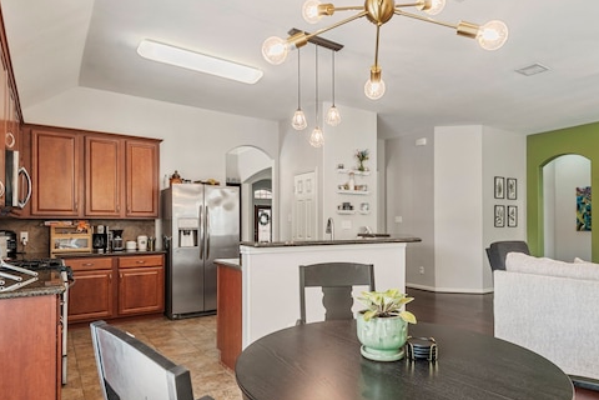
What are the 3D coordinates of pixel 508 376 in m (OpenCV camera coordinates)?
(0.67, 0.57, 1.20)

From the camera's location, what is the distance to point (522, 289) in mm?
3192

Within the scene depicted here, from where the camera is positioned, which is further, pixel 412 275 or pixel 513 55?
pixel 412 275

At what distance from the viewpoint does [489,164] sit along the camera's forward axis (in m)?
7.00

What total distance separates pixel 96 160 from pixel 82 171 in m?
0.21

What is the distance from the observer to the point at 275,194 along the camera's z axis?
686 centimetres

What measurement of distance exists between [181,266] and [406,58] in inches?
145

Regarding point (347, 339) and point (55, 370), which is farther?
point (55, 370)

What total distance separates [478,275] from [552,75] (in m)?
3.48

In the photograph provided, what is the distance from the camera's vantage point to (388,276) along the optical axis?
4.01 m

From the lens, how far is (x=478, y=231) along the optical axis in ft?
22.3

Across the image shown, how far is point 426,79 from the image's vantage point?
4.79 m

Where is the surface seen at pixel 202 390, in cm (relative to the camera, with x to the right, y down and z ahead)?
(-72, 142, 288)

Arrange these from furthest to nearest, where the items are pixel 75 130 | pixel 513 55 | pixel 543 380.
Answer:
pixel 75 130, pixel 513 55, pixel 543 380

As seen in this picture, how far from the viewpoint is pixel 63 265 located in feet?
12.0

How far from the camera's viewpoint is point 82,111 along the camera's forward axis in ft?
17.1

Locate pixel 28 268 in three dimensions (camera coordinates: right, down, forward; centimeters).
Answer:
(-237, 60, 351)

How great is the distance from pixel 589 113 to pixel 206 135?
607 centimetres

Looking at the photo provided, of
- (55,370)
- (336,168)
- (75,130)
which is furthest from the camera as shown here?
(336,168)

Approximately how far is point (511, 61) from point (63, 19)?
424 cm

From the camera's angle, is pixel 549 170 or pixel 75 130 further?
pixel 549 170

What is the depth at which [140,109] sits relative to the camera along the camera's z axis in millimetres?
5621

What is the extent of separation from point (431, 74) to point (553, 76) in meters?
1.52
